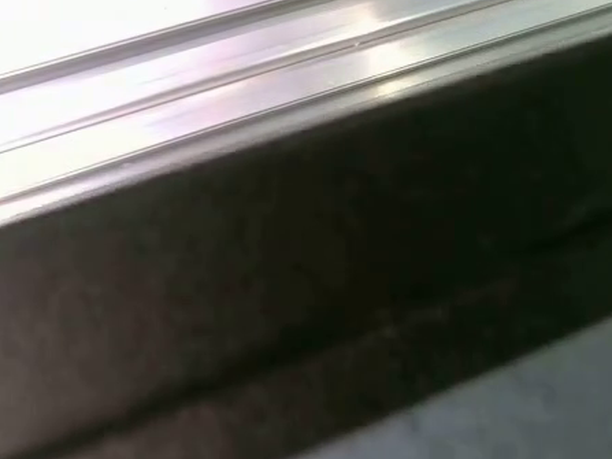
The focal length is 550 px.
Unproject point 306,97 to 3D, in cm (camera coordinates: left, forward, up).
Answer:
(0.0, 20.2, 4.9)

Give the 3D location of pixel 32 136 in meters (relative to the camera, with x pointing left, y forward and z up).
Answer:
(0.094, 0.191, 0.032)

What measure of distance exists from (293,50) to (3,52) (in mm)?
101

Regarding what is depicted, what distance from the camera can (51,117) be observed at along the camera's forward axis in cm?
19.2

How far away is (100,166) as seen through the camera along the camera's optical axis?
193 mm

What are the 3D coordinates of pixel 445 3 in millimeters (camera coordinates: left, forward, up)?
(-56, 211, 91)

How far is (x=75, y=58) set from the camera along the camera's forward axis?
0.194 metres

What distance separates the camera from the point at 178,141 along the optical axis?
7.72 inches

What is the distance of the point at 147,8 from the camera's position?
19.9cm

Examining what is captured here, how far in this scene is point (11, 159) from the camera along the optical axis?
0.190m

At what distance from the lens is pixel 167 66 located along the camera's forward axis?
0.198 m

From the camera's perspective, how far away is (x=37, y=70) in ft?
0.632

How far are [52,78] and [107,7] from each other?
0.107 ft

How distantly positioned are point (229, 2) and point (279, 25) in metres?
0.021

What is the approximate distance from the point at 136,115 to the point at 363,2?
0.097m

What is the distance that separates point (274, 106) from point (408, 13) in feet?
0.218

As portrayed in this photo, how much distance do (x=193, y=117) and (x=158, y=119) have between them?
0.012m

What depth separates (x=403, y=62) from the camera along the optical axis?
0.207 m
